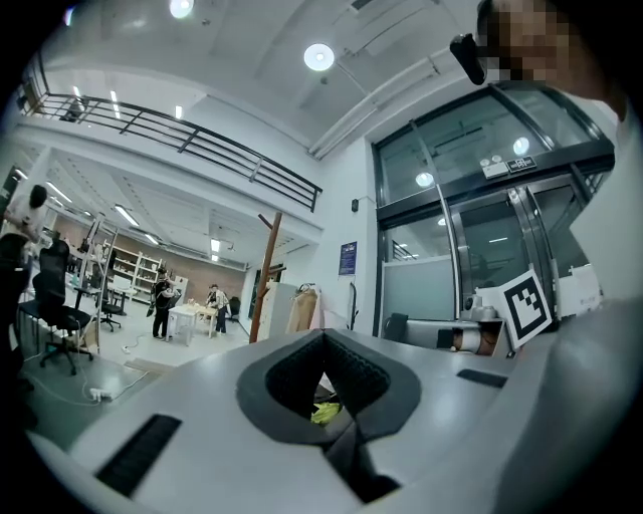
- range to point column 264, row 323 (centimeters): 266.5
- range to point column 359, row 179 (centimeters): 238.3
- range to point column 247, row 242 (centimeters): 409.0
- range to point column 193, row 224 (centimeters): 301.2
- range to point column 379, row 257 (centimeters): 205.7
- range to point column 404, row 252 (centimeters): 190.8
